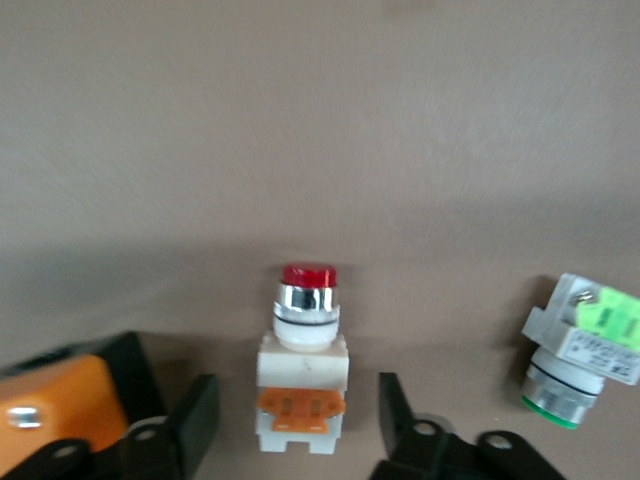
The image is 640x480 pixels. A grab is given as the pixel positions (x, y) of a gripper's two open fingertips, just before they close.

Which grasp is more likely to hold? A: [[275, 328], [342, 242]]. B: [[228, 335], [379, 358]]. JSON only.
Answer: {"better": "B", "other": "finger_hits_object"}

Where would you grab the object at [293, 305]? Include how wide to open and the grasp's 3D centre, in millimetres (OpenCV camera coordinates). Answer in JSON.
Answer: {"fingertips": [[238, 348], [368, 356]], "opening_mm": 59, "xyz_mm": [-9, 49, 176]}

